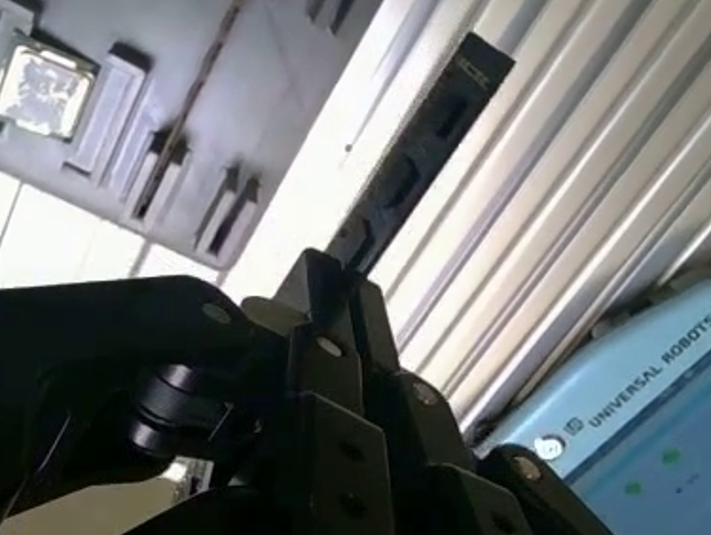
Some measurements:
### How long would a straight line from pixel column 97, row 387 to the ram seen at column 412, row 154 be? (in mm) Number only.
75

### How long would a straight line from pixel column 169, row 194 to the bright ribbed metal table seen at column 611, row 116 be? (in mm) Number only.
205

### How long would a straight line from pixel column 332, row 310 to pixel column 190, row 526 be? (in mm) Number only.
64

### How long would a straight line from pixel column 146, row 118 to pixel column 173, row 52 be? (in mm) Number only.
31

